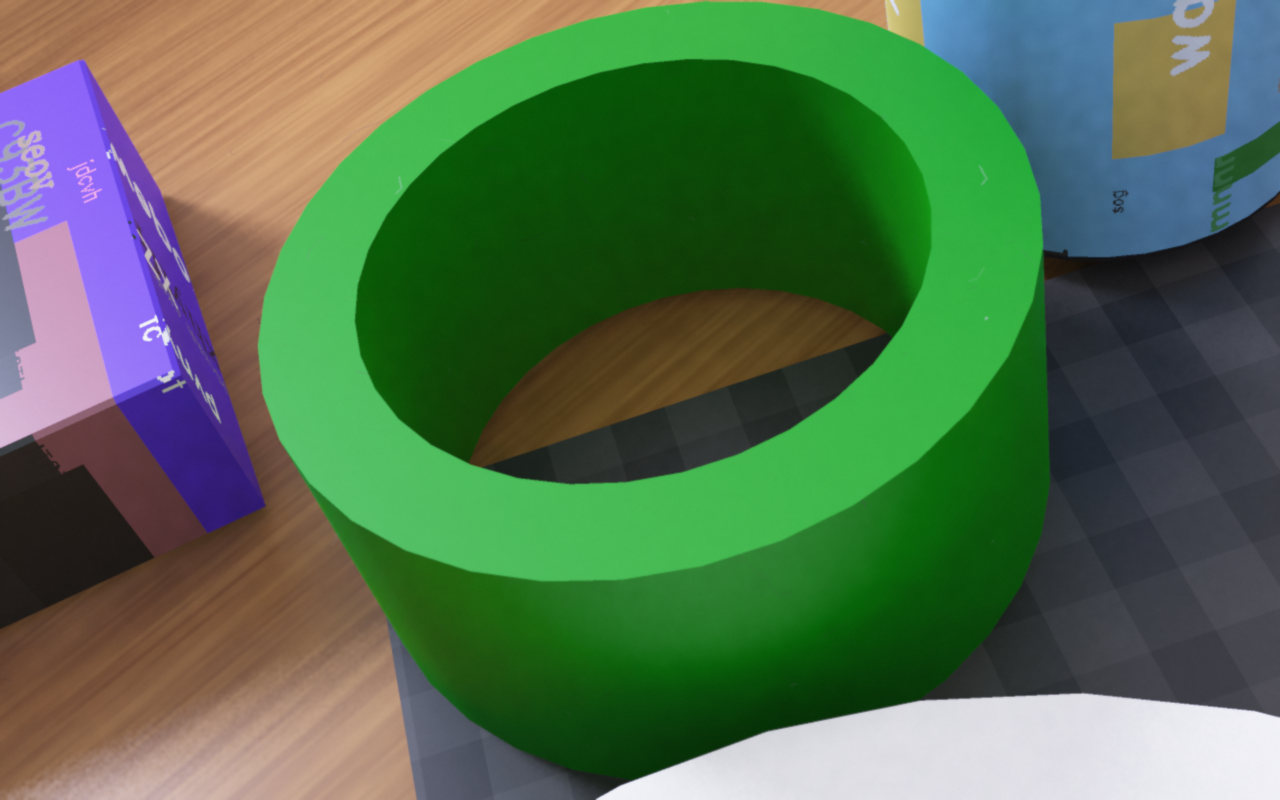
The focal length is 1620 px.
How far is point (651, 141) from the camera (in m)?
0.245
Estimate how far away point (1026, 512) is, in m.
0.213
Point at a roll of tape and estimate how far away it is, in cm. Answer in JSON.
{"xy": [609, 224], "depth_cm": 25.6}
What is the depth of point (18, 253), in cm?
26.1
